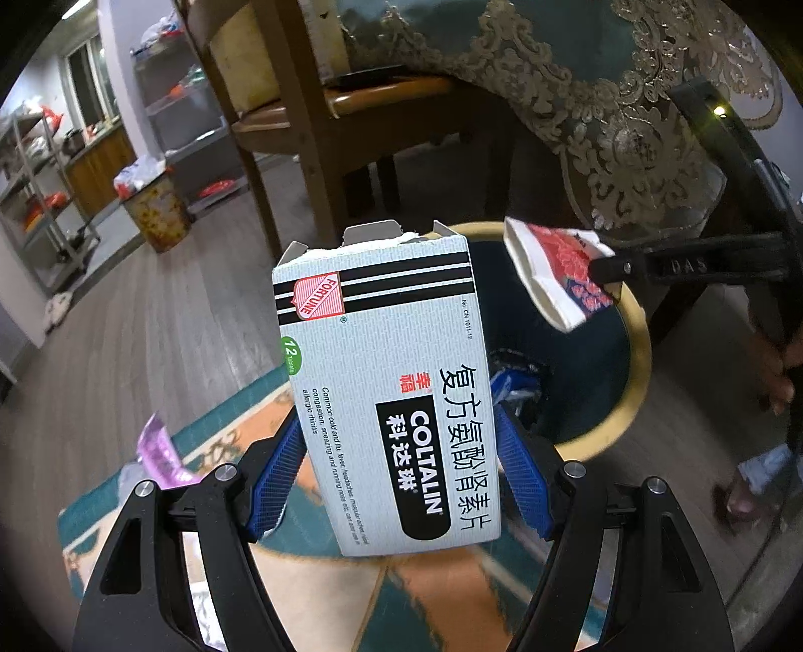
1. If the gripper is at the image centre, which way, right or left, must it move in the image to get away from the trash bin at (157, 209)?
right
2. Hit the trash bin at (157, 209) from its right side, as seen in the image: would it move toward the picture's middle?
no
